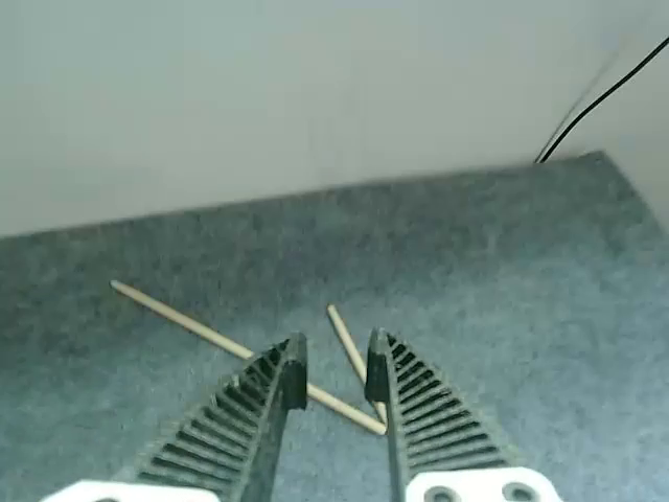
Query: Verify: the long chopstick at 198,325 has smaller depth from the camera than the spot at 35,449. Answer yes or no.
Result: No
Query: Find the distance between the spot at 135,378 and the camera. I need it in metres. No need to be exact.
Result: 0.28 metres
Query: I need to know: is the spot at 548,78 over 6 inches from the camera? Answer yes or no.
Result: Yes
